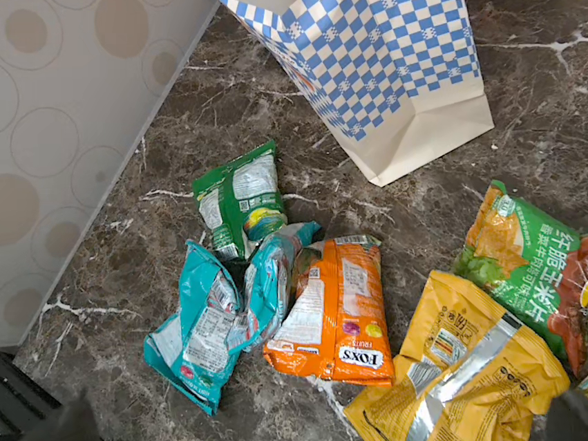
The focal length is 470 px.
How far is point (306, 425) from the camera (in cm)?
48.3
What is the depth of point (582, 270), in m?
0.41
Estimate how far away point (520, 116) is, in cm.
55.3
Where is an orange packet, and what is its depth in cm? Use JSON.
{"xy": [333, 343], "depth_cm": 45.9}
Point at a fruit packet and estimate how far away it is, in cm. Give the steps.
Pixel: (240, 204)
Opposite edges: (203, 218), (279, 192)
Span in the image = √((279 - 203)² + (218 - 192)²) = 80 px
Actual span ≈ 10.3 cm
Distance = focal length × actual span / span in the image = 470 × 10.3 / 80 = 60.5 cm
